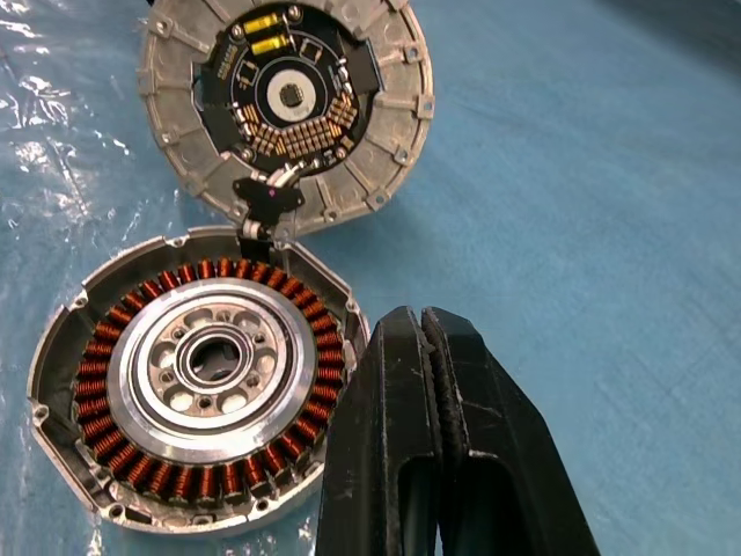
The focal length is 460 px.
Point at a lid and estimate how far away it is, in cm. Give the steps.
Location: (292, 110)
Edges: (149, 119), (430, 119)
Size in pixels = 430 - 149 = 281 px
Actual size: about 9.2 cm
Distance from the camera = focal length * actual size / size in pixels = 460 * 9.2 / 281 = 15.1 cm
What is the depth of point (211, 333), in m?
0.14
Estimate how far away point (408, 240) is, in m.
0.21
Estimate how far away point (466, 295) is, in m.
0.20
